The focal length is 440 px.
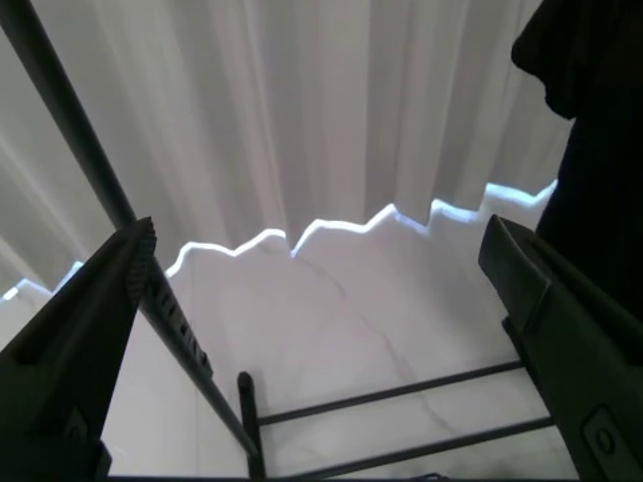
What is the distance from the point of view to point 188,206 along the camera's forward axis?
119.2 centimetres

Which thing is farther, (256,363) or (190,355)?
(256,363)

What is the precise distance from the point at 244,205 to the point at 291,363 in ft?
1.485

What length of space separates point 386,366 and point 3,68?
3.436 ft

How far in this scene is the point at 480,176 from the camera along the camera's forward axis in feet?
4.224

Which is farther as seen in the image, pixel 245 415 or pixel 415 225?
pixel 415 225

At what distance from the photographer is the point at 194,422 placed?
3.313 ft

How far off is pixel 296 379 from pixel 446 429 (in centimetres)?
36.1

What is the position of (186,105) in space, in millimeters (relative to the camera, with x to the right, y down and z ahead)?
(-298, -299, 938)

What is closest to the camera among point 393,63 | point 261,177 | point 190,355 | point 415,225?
point 190,355

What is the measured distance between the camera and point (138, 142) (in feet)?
3.223

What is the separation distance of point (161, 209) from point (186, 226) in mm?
113

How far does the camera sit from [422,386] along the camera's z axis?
107.0 centimetres

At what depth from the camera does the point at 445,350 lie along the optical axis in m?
1.129

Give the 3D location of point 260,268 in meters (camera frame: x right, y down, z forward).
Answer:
(-0.183, 0.082, 1.279)

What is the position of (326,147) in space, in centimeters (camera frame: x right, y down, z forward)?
(0.8, -23.5, 111.4)

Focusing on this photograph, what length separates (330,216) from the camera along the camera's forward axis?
1312mm

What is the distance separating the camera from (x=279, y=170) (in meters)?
1.118

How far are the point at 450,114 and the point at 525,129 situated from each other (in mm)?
264

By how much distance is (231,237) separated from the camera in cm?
128.2

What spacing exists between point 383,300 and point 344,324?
13.0 centimetres

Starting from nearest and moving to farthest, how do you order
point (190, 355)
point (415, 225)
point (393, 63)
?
1. point (190, 355)
2. point (393, 63)
3. point (415, 225)

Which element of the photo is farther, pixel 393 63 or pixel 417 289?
pixel 417 289
